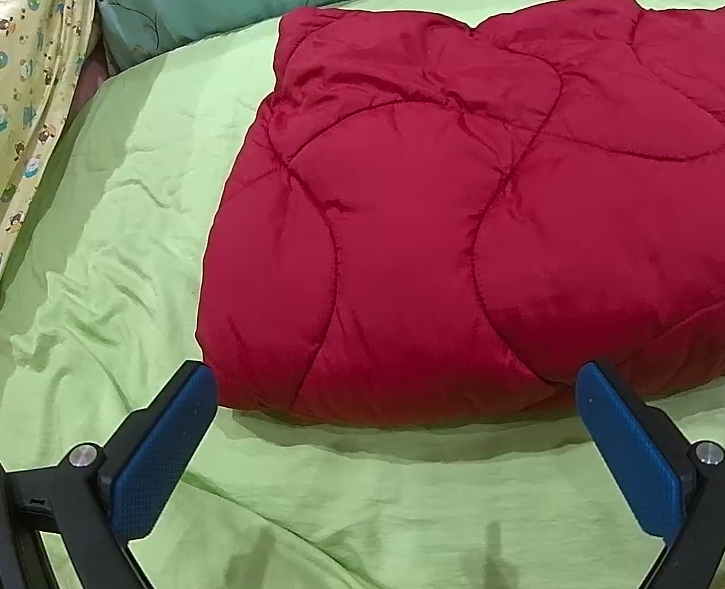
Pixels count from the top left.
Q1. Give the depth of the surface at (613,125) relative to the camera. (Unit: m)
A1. about 0.178 m

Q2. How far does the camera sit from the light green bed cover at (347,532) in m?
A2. about 0.200 m

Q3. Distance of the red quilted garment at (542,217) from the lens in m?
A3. about 0.167 m

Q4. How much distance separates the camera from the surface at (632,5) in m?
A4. about 0.232 m

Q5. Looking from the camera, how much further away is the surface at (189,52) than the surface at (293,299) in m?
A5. about 0.346 m

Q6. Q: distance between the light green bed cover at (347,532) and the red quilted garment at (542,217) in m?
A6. about 0.183 m

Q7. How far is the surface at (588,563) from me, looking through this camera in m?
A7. about 0.161 m

